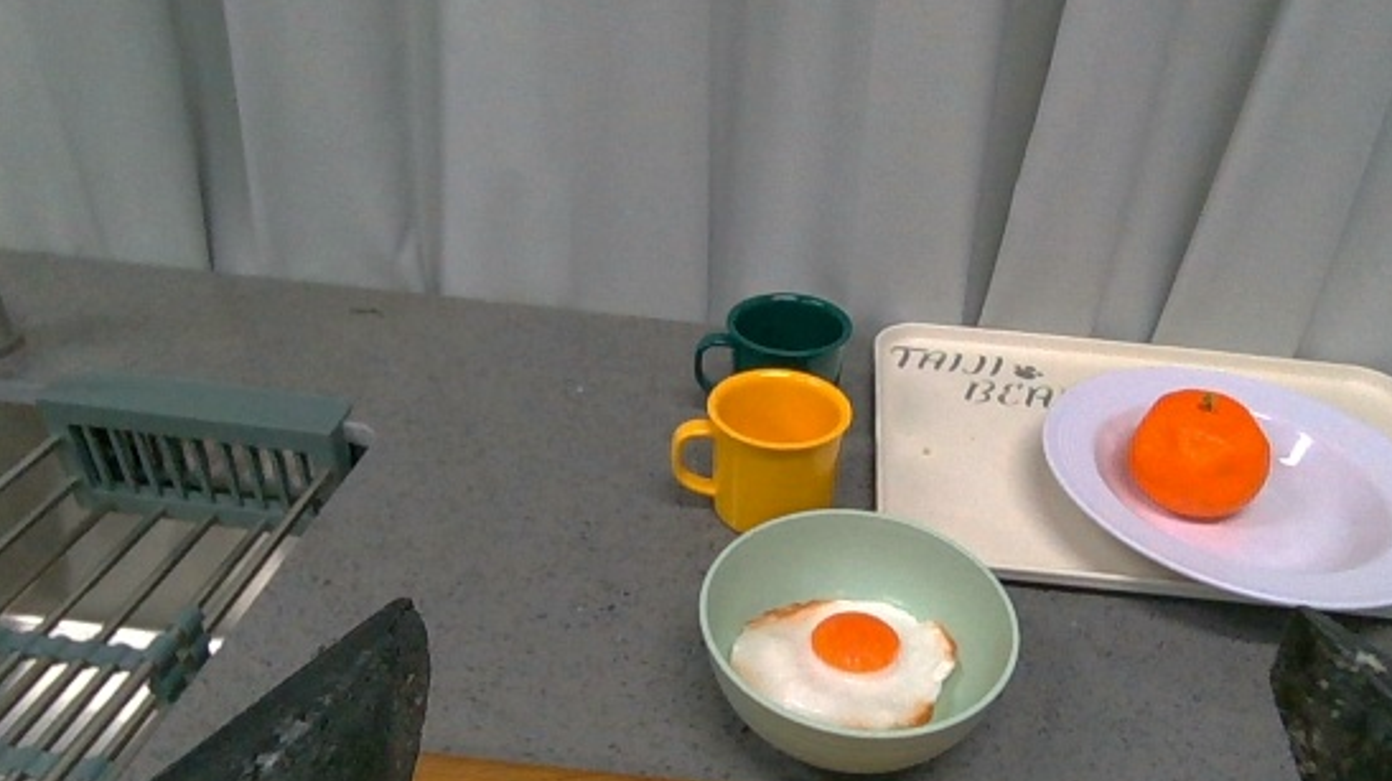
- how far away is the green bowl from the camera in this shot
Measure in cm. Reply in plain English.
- Maybe 48.3 cm.
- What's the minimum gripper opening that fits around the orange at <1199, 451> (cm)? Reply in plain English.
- About 7.3 cm across.
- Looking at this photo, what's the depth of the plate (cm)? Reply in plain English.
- The camera is 58.7 cm from the plate.
